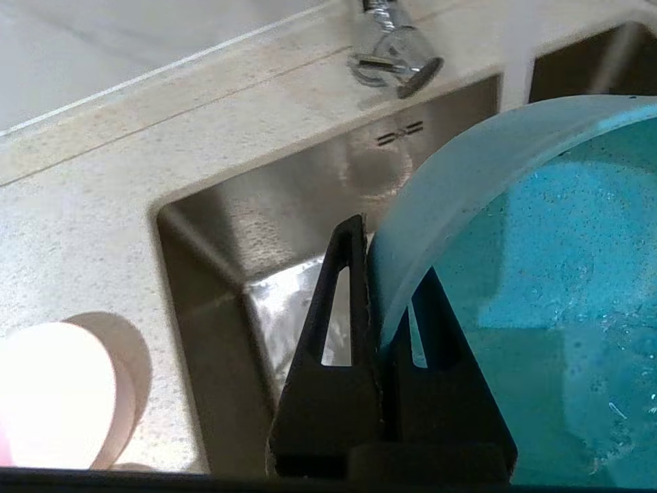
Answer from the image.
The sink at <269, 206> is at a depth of 49.1 cm.
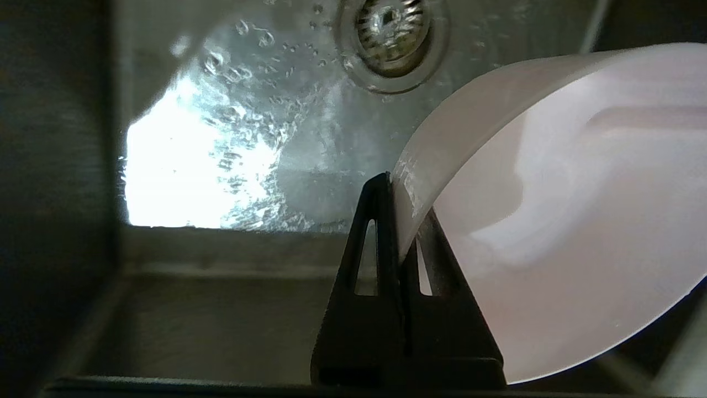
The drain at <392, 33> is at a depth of 35.7 cm.
